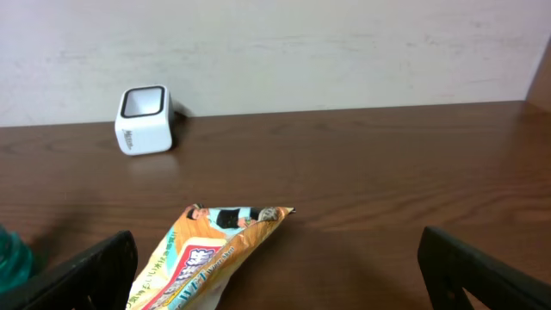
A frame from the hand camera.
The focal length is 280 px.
Depth-wise, of point (55, 281) and point (151, 113), the nearer is point (55, 281).
Depth-wise, of point (326, 191) and point (23, 27), the nearer is point (326, 191).
Depth-wise, of point (262, 288) and point (184, 146), the nearer is point (262, 288).
Looking through the camera, point (188, 139) is about fifty-two centimetres away.
The distance separating point (23, 27) and point (184, 146) is roughly thirty-eight centimetres.
